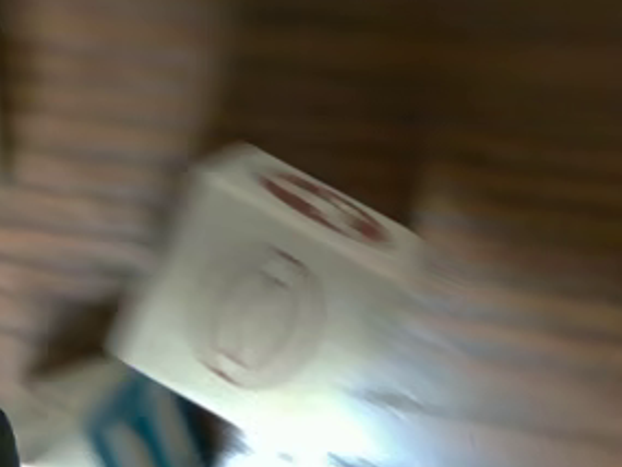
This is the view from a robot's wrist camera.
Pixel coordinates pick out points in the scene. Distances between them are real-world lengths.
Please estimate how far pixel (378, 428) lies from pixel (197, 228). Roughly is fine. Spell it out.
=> Two inches.
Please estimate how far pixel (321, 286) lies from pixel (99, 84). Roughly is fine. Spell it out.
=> Two inches.
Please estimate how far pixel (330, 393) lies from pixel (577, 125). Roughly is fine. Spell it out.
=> Two inches.
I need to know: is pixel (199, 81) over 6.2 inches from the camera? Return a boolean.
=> False
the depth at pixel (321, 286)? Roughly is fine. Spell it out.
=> Three inches.
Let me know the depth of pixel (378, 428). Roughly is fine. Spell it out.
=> Five inches.
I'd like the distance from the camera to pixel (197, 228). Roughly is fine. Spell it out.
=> Four inches.
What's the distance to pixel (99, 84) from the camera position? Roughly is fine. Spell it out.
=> Five inches.
